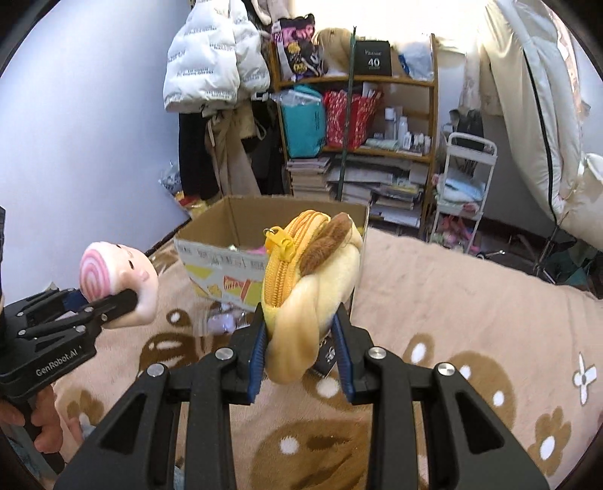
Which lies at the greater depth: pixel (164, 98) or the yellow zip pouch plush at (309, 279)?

pixel (164, 98)

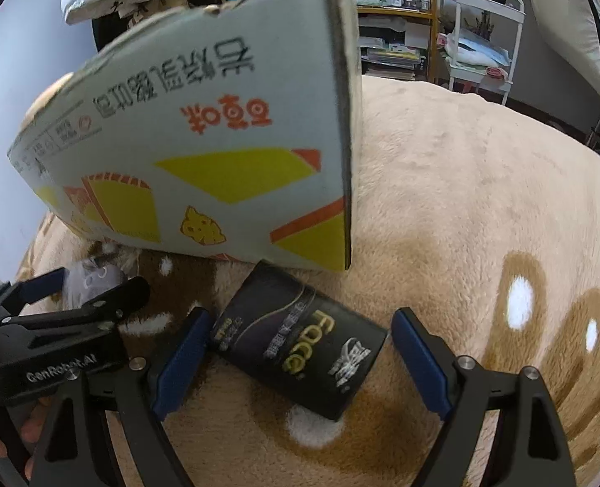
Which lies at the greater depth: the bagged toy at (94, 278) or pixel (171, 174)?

bagged toy at (94, 278)

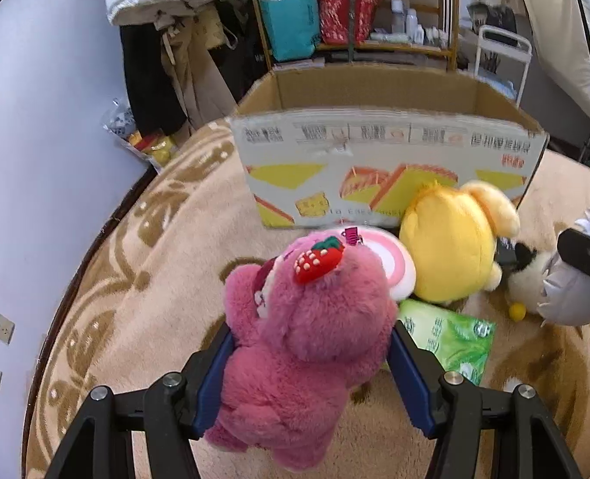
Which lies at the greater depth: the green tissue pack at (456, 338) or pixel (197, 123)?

pixel (197, 123)

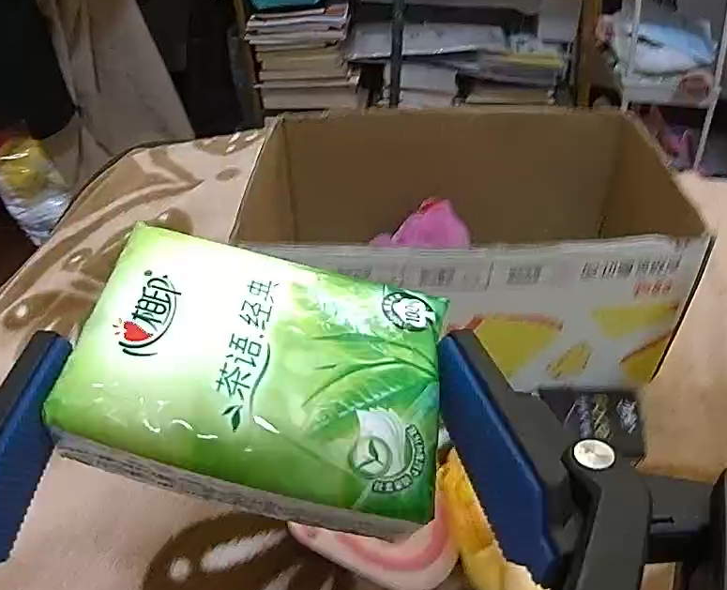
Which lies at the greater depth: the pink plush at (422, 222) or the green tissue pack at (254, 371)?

pink plush

